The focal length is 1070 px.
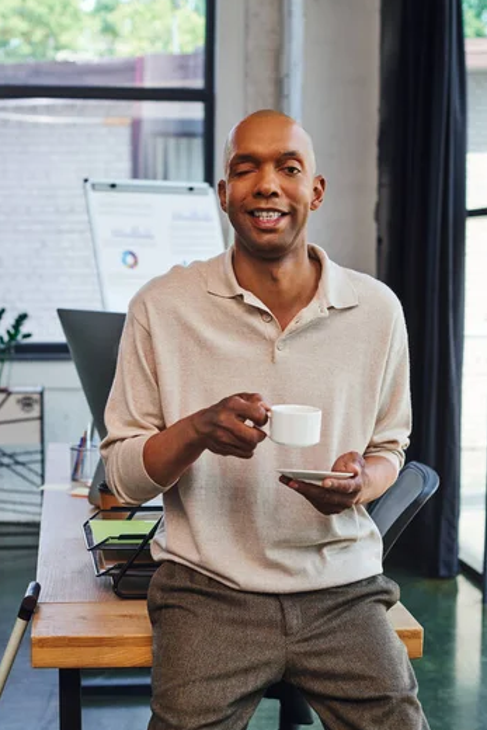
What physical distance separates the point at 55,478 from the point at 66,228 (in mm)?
2801

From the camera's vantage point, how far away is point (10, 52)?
17.1ft

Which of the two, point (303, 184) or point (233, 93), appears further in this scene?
point (233, 93)

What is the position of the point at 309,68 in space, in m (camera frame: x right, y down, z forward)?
(0.31, -1.38, 5.01)

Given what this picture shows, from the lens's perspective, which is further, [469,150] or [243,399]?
[469,150]

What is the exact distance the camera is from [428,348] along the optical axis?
14.0 ft

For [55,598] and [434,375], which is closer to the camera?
[55,598]

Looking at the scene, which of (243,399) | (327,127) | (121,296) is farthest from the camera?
(327,127)

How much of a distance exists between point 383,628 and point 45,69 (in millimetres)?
4280

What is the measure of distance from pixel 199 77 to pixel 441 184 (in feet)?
5.47

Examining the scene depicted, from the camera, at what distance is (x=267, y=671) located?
1.49 m

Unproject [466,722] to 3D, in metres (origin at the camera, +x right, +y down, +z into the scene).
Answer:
(0.59, 0.95, 2.86)

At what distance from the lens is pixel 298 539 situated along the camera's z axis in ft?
5.14

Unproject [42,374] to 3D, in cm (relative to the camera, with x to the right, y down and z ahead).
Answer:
(-96, 4, 512)

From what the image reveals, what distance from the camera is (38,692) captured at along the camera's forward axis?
9.85 ft

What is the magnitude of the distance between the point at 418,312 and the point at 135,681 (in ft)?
6.69

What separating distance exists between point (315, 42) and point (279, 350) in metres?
3.71

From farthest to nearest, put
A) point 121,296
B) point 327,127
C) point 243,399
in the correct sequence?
1. point 327,127
2. point 121,296
3. point 243,399

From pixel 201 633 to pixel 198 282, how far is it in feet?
1.78

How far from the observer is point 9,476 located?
5.11 m

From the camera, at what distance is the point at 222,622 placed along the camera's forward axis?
1509 mm

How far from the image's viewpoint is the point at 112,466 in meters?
1.62

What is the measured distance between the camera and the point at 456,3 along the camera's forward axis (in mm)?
4209
